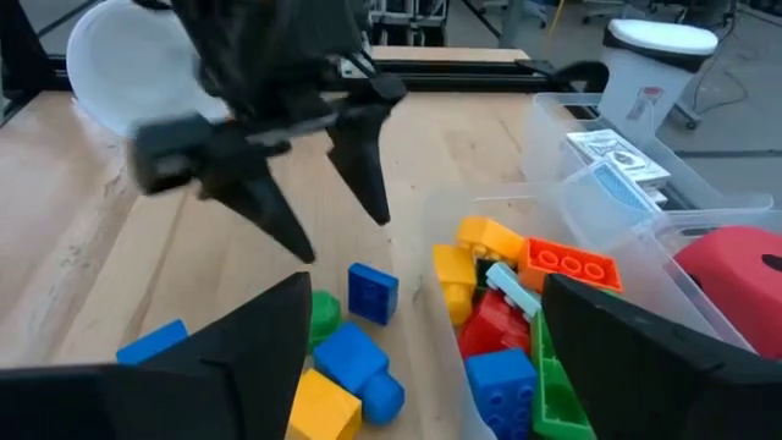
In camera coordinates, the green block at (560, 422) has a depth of 19.7cm.
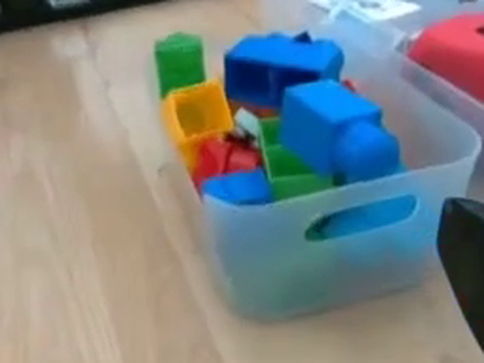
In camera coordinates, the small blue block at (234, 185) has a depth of 31.6cm.
